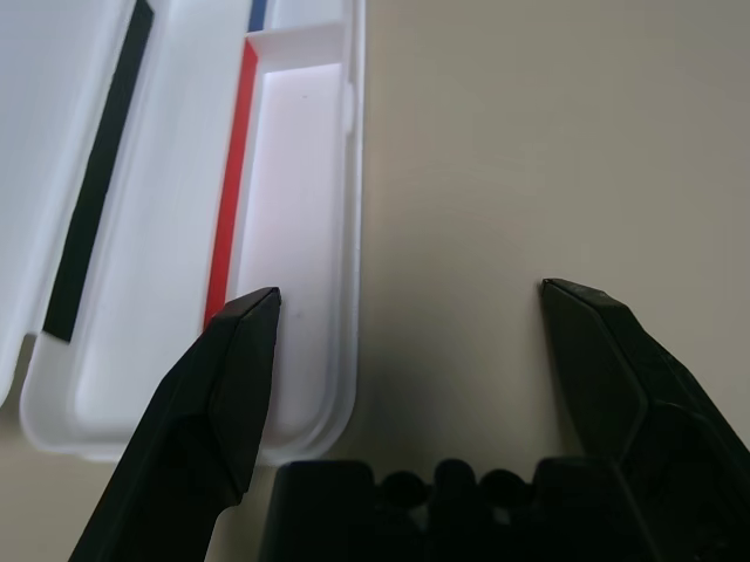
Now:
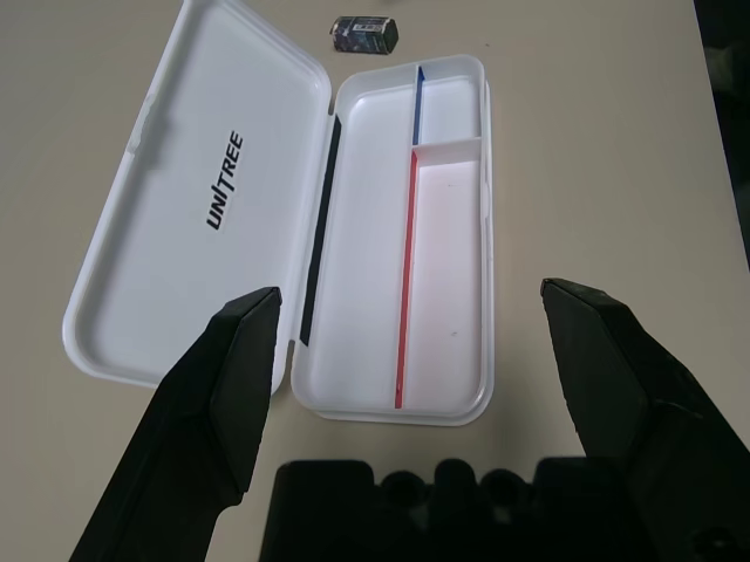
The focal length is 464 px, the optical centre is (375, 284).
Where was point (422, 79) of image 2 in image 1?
out of view
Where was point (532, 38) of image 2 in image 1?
out of view
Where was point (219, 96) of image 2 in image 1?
out of view
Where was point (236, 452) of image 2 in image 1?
on the gripper
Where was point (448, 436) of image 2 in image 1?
out of view
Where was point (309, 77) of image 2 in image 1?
out of view
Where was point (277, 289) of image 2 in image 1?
moved
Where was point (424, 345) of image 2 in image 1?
hidden
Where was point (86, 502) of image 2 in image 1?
out of view
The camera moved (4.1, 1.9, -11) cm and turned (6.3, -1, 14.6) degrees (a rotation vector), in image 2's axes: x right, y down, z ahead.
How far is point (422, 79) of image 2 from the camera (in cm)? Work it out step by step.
In image 1: out of view, so can't triangulate
Depth ~ 27.1 cm
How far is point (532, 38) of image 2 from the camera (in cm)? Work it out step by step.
In image 1: out of view, so can't triangulate
Depth ~ 27.1 cm
